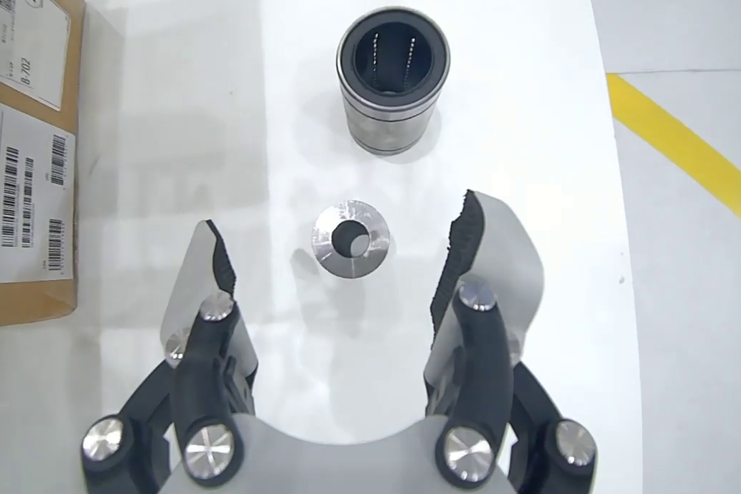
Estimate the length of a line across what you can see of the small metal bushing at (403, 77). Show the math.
Physical span ≈ 4.8 cm
Opposite edges: (341, 90), (448, 69)
Apparent span = √((448 − 341)² + (90 − 69)²) = 109 px
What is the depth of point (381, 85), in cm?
21.2
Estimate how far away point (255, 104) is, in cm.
22.8
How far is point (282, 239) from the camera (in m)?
0.217
